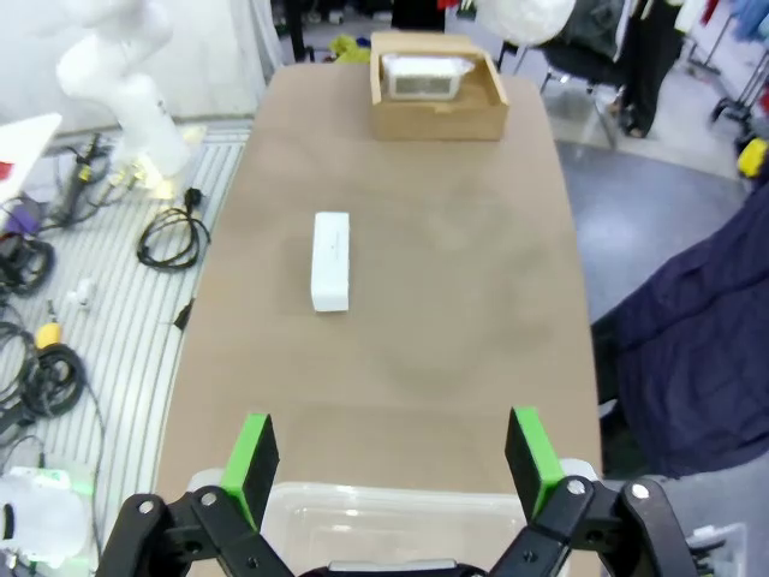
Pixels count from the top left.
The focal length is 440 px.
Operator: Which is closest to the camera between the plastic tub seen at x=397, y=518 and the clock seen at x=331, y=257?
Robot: the plastic tub
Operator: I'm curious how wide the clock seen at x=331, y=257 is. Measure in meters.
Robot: 0.049 m
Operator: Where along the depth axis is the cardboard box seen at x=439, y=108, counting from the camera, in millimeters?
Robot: 711 mm
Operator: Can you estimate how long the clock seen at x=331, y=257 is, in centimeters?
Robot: 14.1 cm
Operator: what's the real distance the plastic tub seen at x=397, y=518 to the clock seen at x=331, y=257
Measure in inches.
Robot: 13.5 in
